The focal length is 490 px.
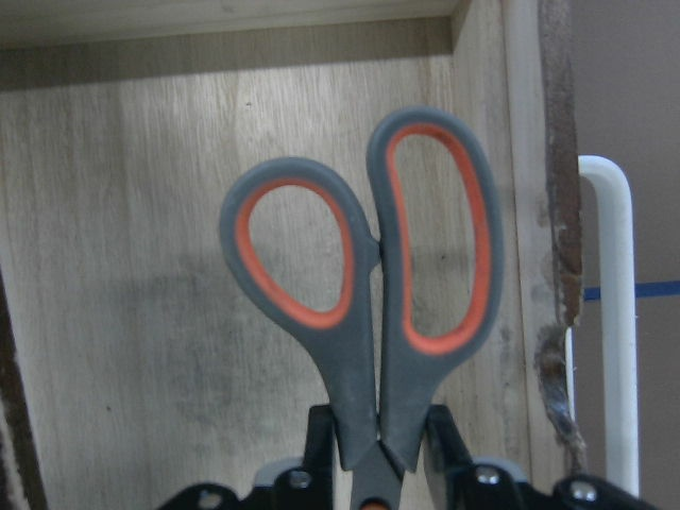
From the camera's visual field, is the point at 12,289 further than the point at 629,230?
Yes

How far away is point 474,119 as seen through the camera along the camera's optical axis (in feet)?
0.685

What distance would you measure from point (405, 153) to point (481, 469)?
5.82 inches

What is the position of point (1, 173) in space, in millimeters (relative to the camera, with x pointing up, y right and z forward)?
(37, -152, 220)

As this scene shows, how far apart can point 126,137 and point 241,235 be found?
0.112m

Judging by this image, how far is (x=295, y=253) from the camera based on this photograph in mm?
228

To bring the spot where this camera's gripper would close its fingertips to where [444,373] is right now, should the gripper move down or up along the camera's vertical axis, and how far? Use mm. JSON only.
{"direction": "up", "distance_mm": 23}

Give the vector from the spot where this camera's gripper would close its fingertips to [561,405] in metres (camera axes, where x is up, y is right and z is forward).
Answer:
(0.002, 0.070, 0.023)

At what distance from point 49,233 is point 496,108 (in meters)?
0.201

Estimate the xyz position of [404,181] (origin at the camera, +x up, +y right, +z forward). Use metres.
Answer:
(0.035, 0.029, 0.227)

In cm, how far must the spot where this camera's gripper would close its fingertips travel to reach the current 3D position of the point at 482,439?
9.7

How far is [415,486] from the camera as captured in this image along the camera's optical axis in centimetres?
24.1

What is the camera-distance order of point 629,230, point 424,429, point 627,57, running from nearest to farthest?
point 424,429
point 629,230
point 627,57

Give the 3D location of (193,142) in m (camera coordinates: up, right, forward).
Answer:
(0.051, -0.066, 0.221)

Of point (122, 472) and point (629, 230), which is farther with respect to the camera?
point (122, 472)

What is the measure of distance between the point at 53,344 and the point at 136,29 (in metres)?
0.145

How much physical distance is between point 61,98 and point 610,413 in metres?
0.274

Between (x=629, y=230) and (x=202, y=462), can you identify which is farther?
(x=202, y=462)

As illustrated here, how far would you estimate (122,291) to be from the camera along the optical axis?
22.6cm

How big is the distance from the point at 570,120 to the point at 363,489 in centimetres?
13.5

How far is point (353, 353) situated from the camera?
0.466 feet

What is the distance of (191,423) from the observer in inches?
9.13

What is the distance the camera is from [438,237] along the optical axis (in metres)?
0.230

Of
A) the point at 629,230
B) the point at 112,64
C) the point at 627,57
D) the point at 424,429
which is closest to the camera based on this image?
the point at 424,429

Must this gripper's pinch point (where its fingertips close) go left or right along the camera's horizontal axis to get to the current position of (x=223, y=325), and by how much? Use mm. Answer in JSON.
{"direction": "left", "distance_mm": 67}

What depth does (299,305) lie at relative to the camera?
5.71 inches

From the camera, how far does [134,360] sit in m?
0.228
